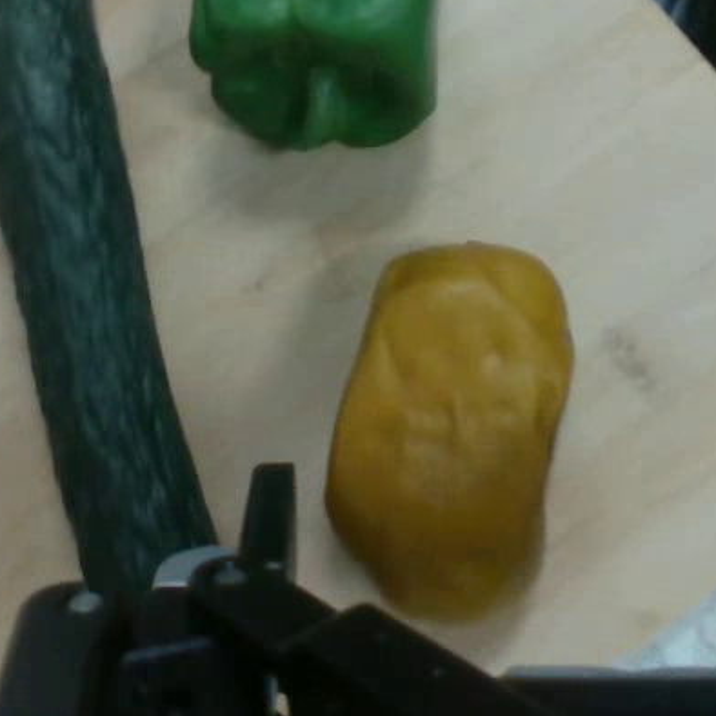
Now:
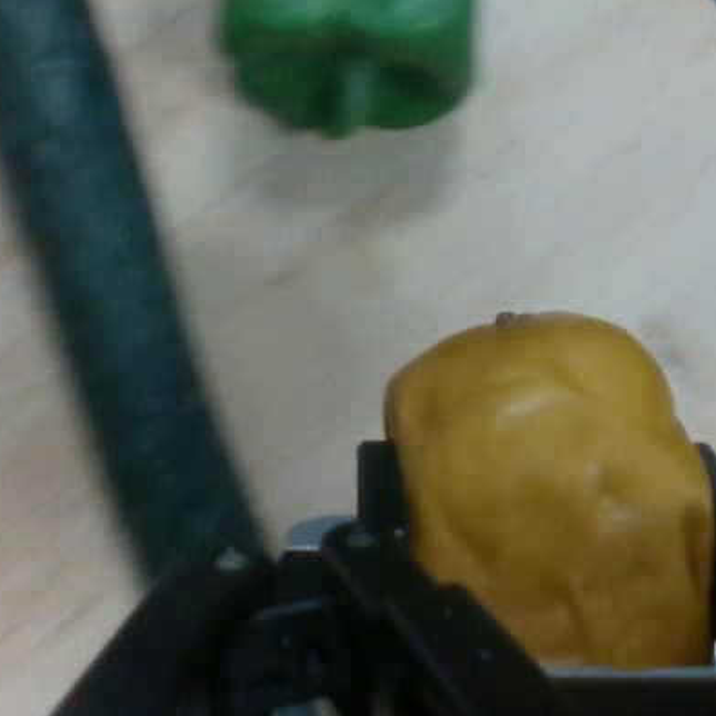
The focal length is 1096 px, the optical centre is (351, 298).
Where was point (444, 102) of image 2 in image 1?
[408, 117]
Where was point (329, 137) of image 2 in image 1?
[302, 152]
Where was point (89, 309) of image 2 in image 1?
[58, 294]
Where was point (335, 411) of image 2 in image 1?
[302, 417]
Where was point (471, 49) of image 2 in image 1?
[427, 59]
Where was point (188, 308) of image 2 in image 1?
[166, 314]
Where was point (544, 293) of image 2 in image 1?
hidden
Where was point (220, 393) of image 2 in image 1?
[192, 396]
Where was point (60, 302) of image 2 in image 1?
[34, 289]
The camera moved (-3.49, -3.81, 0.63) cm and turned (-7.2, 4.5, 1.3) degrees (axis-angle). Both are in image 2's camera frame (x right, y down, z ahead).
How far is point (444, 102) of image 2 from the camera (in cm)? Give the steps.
In image 1: (408, 117)
Lens distortion: small
Corrected for the turn = (408, 117) rotated by (7.2, -4.5, -1.3) degrees = (316, -28)
Shift in y = -28 - 102 = -130 px
Pixels from centre = -28 - 298 = -326 px
Depth = (focal length * move down - pixels from centre * move ahead) / shift = (1096 * (-3.81) - (-326) * 0.63) / (-130) = (-4175.76 - (-205.38)) / (-130) = -3970.38 / (-130) = 30.5 cm
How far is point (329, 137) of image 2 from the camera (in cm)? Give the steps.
In image 1: (302, 152)
Lens distortion: small
Corrected for the turn = (302, 152) rotated by (7.2, -4.5, -1.3) degrees = (208, 9)
Shift in y = 9 - 137 = -128 px
Pixels from centre = 9 - 298 = -289 px
Depth = (focal length * move down - pixels from centre * move ahead) / shift = (1096 * (-3.81) - (-289) * 0.63) / (-128) = (-4175.76 - (-182.07)) / (-128) = -3993.69 / (-128) = 31.2 cm
